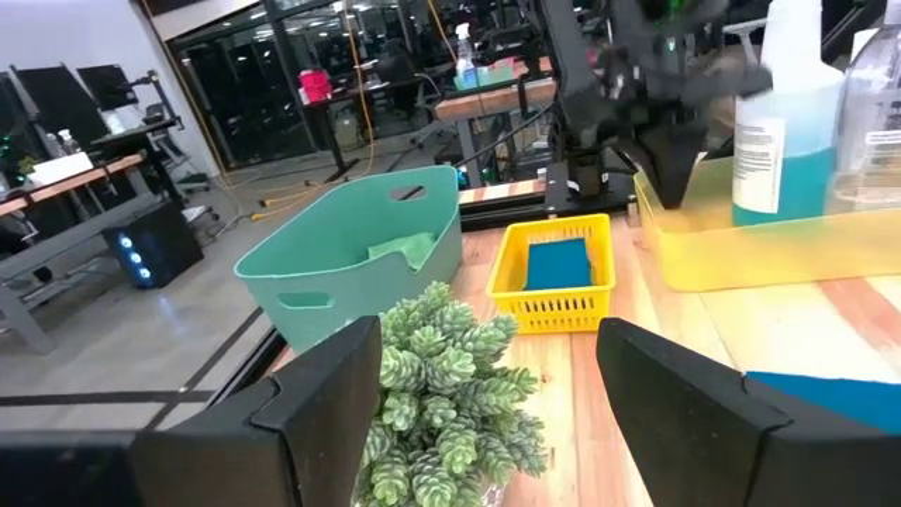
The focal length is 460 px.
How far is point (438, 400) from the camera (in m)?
0.232
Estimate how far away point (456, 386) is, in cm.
23.6
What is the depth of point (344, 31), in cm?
462.3
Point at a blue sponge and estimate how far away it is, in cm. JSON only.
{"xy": [558, 259], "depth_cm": 49.4}
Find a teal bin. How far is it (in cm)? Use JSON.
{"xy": [314, 279], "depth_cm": 40.2}
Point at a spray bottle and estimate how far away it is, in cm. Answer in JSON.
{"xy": [783, 119], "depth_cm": 42.7}
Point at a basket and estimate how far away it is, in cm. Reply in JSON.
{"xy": [565, 310], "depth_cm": 41.0}
